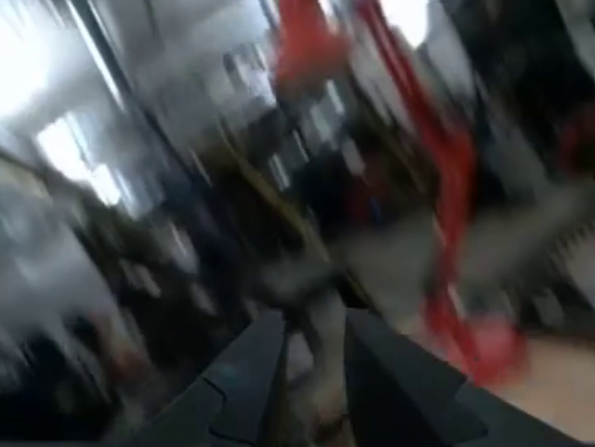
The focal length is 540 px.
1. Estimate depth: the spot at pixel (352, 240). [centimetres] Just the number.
363.0
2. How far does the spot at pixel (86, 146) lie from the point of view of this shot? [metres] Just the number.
3.317
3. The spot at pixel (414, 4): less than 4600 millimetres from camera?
Yes
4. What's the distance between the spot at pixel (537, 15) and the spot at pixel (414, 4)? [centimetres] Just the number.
82.2
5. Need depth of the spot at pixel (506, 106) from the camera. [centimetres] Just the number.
376.5
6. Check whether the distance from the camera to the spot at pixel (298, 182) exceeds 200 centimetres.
Yes
